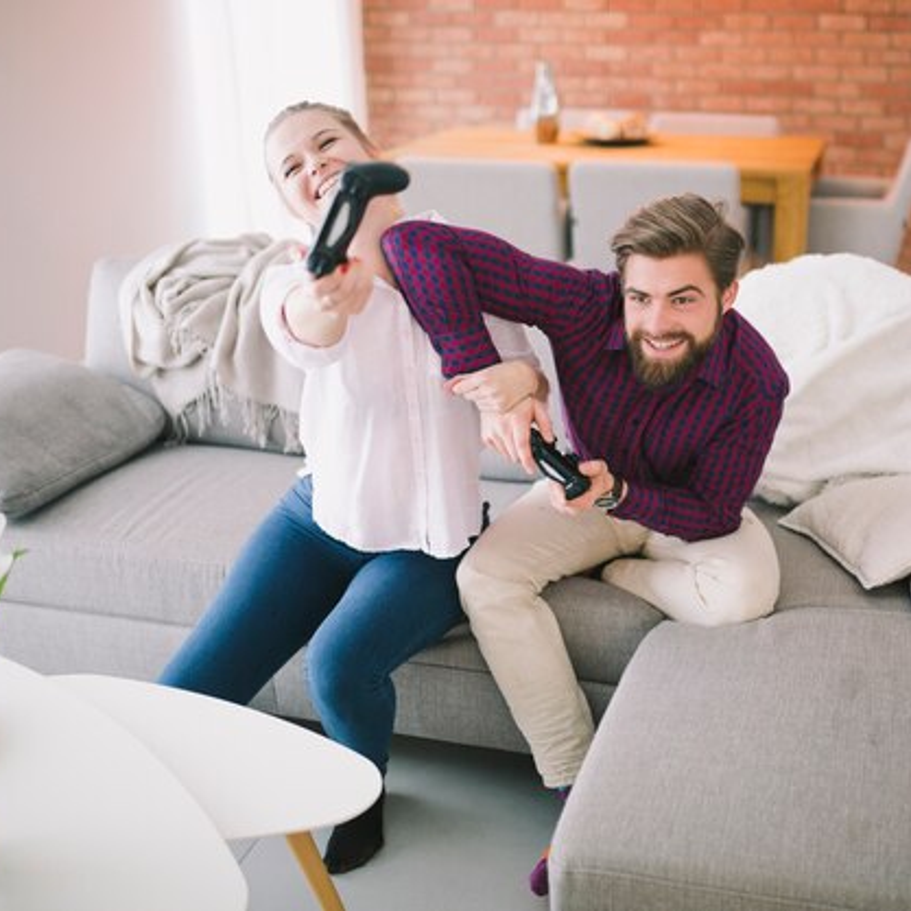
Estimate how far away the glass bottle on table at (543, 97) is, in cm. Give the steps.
Endpoints: (545, 62), (545, 144)
Real size ≈ 29.6 cm
Size in pixels = 144 − 62 = 82 px
Focal length ≈ 1210 px
Distance = focal length × real size ÷ size in pixels = 1210 × 29.6 ÷ 82 = 436.8 cm
